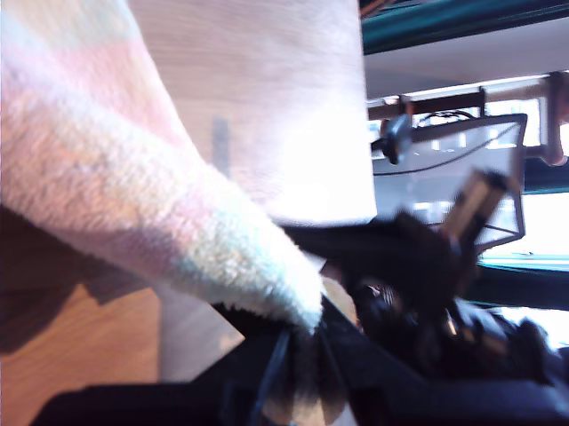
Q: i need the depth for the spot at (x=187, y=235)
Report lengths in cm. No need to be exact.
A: 10 cm
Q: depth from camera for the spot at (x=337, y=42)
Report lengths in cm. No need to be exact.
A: 52 cm
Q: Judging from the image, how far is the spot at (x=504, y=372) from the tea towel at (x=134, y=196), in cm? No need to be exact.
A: 18 cm
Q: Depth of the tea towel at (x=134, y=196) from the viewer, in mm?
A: 98 mm
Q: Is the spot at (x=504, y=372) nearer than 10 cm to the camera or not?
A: No
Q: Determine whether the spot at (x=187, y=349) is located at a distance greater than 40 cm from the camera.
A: No
